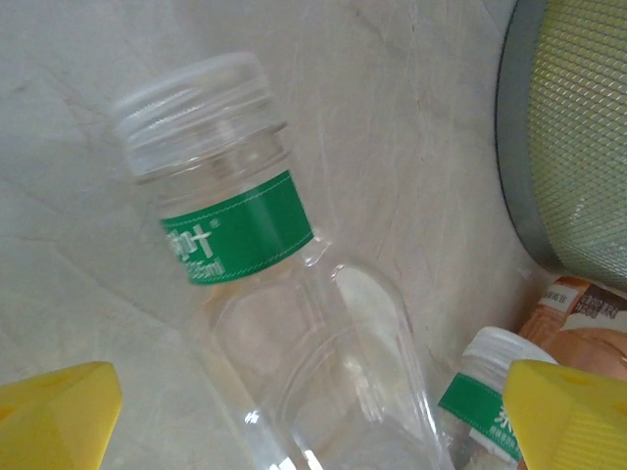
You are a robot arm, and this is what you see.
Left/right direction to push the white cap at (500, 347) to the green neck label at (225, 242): left.
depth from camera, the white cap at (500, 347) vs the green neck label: farther
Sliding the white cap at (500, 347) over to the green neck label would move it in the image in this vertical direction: up.
